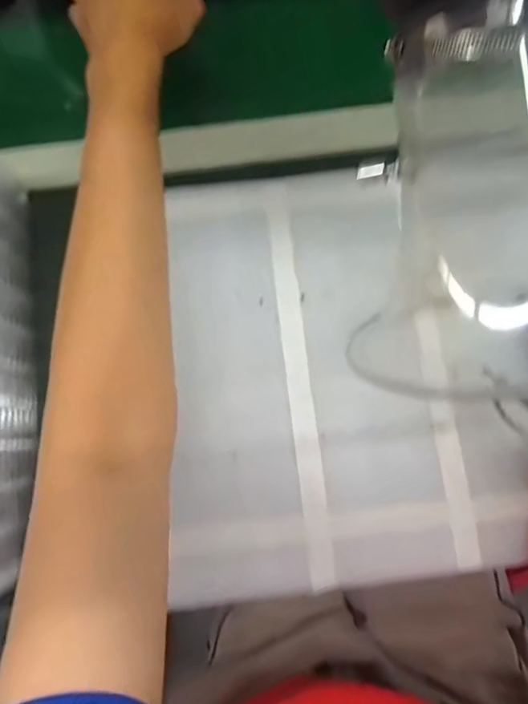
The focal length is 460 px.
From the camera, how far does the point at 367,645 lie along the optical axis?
435mm

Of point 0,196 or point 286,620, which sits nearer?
point 0,196

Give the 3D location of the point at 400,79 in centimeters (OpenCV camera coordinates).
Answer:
(7.4, -14.6, 24.5)

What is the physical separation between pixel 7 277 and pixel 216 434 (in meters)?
0.21

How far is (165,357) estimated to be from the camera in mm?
292

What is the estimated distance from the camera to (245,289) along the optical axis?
1.263 feet

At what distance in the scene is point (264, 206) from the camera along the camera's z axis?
0.39 metres

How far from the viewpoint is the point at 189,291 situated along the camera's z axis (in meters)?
0.38

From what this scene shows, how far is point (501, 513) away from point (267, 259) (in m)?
0.27

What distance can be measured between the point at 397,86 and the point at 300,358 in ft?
0.66

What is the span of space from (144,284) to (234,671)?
37.2cm

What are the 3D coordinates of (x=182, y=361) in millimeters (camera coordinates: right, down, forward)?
(-67, 8, 372)

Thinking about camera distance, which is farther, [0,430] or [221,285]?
[221,285]

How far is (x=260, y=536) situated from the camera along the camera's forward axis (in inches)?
13.74

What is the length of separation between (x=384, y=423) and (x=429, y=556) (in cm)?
10.3

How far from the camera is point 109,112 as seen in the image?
0.870 feet

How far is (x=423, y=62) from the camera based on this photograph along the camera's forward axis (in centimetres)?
23.5

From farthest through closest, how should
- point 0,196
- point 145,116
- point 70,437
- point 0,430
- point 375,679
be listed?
point 375,679 > point 0,196 > point 0,430 > point 145,116 > point 70,437

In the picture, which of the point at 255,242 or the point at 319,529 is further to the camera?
the point at 255,242

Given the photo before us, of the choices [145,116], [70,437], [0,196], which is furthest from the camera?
[0,196]

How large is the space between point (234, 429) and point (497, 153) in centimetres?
26.6

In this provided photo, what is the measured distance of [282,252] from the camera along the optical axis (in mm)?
386

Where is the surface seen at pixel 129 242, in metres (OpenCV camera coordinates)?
(-0.080, -0.065, 0.272)
